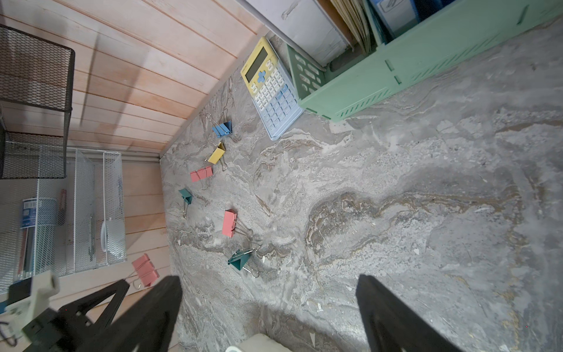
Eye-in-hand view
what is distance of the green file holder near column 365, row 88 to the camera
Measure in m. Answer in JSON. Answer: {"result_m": 0.202}
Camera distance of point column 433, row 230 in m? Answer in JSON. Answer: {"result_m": 0.202}
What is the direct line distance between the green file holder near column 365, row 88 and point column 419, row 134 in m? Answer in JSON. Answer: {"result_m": 0.075}
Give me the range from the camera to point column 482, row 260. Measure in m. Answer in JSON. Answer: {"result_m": 0.179}
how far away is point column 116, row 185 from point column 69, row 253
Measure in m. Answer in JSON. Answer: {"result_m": 0.209}
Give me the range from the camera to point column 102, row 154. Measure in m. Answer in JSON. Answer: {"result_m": 0.646}
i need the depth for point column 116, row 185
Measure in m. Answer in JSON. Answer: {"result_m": 0.641}
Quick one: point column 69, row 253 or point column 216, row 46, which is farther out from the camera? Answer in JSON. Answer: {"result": "point column 69, row 253"}
